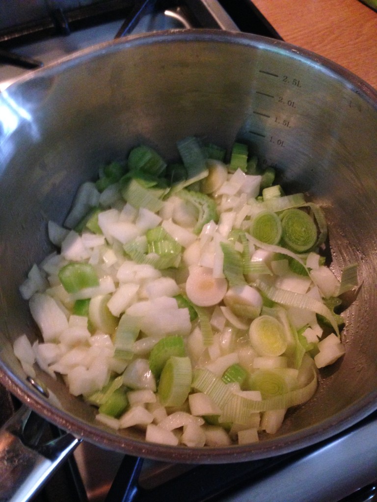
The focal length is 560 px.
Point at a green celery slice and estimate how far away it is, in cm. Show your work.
Pixel: (78, 276)
Endpoints: (59, 277), (97, 276)
Apparent span = √((97 − 59)² + (277 − 276)²) = 38 px
Physical span ≈ 2.3 cm
Distance from the camera = focal length × physical span / apparent span = 560 × 2.3 / 38 = 33.9 cm
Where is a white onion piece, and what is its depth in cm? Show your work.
Pixel: (47, 315)
Endpoints: (36, 293), (58, 336)
Apparent span = √((58 − 36)² + (336 − 293)²) = 48 px
Physical span ≈ 2.8 cm
Distance from the camera = focal length × physical span / apparent span = 560 × 2.8 / 48 = 32.7 cm
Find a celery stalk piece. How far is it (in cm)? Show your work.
Pixel: (175, 381)
Endpoints: (169, 405), (181, 357)
Apparent span = √((181 − 169)² + (405 − 357)²) = 49 px
Physical span ≈ 2.7 cm
Distance from the camera = focal length × physical span / apparent span = 560 × 2.7 / 49 = 30.9 cm
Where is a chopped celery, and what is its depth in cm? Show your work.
Pixel: (165, 353)
Endpoints: (150, 368), (181, 336)
Apparent span = √((181 − 150)² + (368 − 336)²) = 45 px
Physical span ≈ 2.5 cm
Distance from the camera = focal length × physical span / apparent span = 560 × 2.5 / 45 = 31.1 cm
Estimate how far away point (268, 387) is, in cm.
30.4
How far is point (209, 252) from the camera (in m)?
0.346
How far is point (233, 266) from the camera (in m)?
0.335
